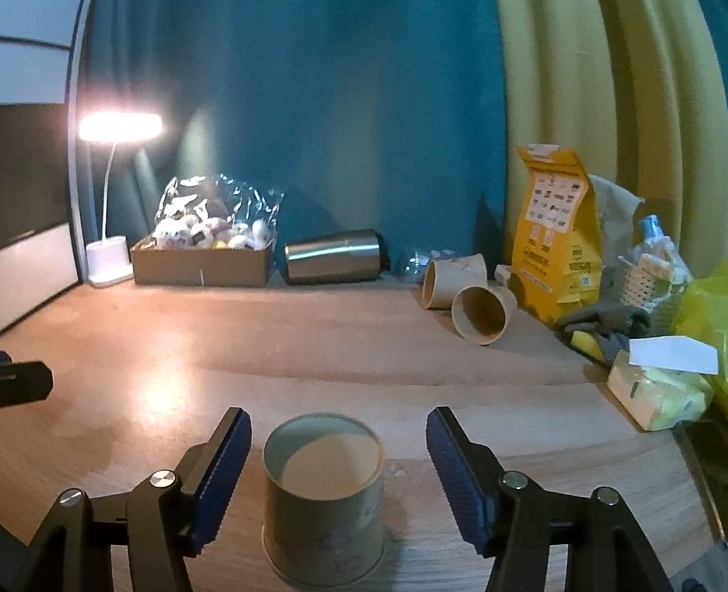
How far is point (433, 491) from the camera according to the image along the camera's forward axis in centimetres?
20.0

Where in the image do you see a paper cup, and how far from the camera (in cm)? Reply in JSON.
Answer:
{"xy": [324, 494], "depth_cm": 11.3}

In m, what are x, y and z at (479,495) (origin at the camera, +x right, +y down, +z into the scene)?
(0.028, 0.046, 0.066)

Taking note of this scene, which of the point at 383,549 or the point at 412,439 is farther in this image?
the point at 412,439

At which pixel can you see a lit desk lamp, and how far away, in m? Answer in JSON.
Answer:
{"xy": [120, 128], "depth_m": 0.415}

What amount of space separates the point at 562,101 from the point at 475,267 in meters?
0.385

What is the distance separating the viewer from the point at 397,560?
14.9 cm

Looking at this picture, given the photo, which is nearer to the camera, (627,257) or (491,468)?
(491,468)

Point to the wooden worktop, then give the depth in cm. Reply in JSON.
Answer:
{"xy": [233, 359], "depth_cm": 33.4}

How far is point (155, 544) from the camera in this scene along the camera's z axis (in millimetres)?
44

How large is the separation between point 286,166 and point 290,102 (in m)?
0.121

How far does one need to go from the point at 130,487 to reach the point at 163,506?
177mm

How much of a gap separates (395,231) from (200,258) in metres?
0.347

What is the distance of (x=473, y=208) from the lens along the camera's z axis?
61.1 cm

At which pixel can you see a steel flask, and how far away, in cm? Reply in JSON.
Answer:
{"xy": [333, 254], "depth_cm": 54.0}

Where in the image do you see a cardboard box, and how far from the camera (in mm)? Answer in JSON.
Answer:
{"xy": [203, 263], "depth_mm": 508}

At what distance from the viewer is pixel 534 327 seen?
449 millimetres

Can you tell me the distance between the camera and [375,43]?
47.8cm

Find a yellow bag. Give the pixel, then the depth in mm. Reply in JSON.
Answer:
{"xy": [559, 238], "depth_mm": 420}

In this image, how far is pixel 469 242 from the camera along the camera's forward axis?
0.630 m

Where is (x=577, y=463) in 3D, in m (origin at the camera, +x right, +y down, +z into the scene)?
(0.179, 0.132, 0.214)

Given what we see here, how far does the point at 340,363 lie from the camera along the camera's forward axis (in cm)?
34.5

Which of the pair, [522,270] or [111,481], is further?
[522,270]
